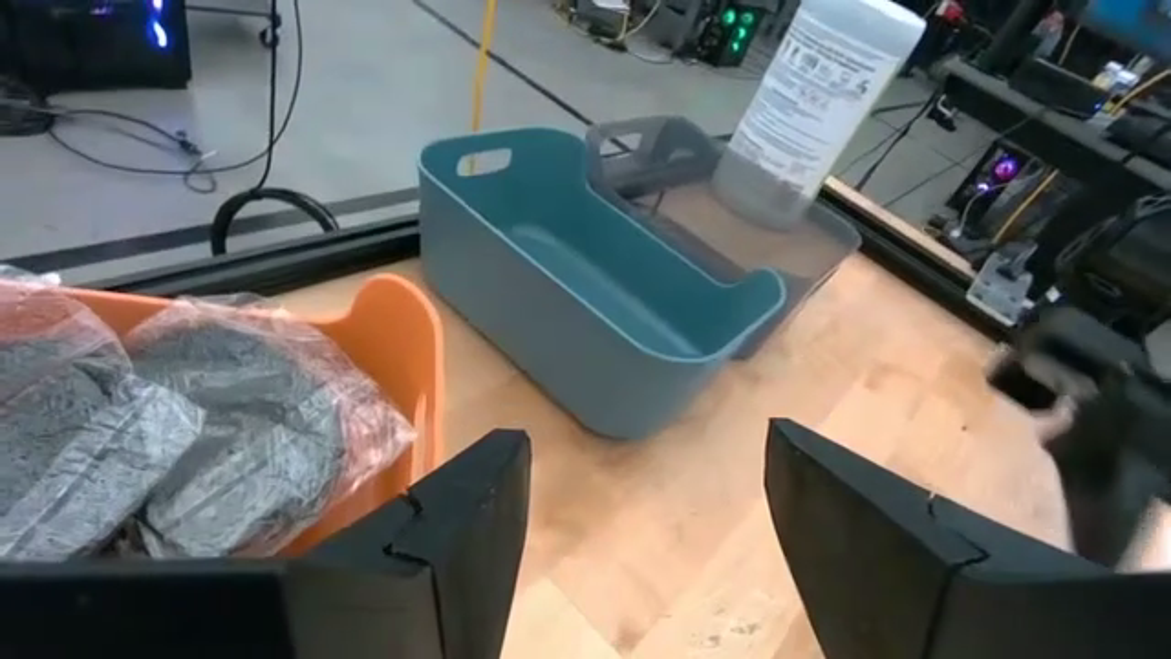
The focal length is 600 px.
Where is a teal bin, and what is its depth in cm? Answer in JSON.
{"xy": [502, 238], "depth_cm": 28.8}
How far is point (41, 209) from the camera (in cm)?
140.4
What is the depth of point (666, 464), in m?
0.32
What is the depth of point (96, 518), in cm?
18.3
